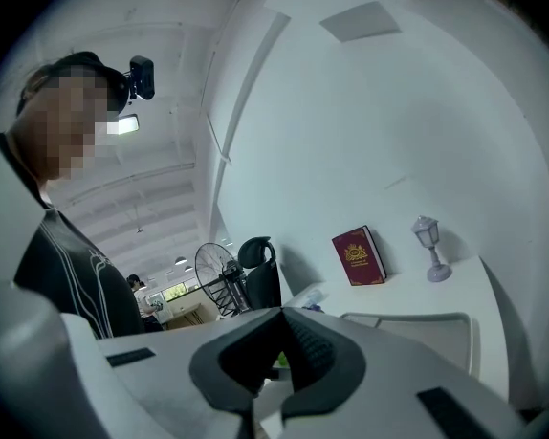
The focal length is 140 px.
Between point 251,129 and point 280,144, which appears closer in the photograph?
point 280,144

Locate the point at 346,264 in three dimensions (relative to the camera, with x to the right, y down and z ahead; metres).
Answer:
(0.290, 0.180, 0.522)

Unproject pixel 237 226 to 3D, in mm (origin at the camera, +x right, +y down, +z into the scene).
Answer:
(-424, 75, 1642)

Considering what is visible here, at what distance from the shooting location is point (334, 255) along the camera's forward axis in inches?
25.05

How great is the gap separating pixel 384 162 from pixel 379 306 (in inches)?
17.61

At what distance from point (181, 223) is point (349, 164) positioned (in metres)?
4.915

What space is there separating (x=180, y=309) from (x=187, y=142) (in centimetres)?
291.8

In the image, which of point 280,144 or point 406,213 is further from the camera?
point 280,144

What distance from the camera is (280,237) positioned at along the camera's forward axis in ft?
3.196

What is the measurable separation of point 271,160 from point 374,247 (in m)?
0.727

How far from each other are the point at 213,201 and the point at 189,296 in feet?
5.703

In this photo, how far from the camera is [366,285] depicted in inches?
17.83

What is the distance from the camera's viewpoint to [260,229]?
1187mm

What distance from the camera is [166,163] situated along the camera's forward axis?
2.427 m

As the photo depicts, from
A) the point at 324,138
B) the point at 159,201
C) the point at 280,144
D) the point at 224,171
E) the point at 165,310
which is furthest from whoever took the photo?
the point at 159,201

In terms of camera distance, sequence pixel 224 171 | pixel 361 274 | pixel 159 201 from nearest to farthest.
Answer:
pixel 361 274 < pixel 224 171 < pixel 159 201

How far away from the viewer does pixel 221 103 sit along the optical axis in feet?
3.727

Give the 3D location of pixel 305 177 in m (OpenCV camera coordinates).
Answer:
(0.147, -0.204, 0.674)

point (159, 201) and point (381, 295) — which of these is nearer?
point (381, 295)

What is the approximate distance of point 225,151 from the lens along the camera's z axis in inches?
52.98

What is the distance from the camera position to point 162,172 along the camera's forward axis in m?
2.470

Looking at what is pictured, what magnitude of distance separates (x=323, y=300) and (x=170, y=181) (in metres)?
3.871

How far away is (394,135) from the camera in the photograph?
0.328 metres
